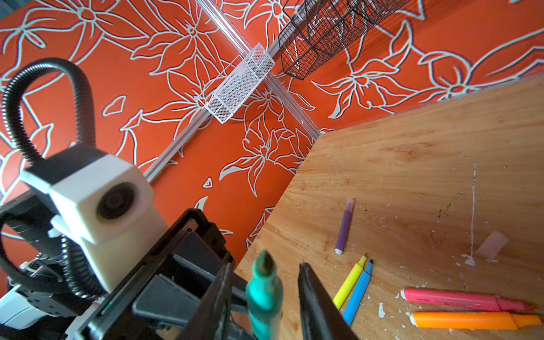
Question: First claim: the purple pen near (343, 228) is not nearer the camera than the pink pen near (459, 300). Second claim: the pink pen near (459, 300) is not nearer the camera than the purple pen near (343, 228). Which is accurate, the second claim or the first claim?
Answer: the first claim

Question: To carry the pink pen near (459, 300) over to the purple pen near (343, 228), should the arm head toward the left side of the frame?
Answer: yes

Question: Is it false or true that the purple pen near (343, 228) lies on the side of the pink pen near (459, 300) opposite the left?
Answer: false

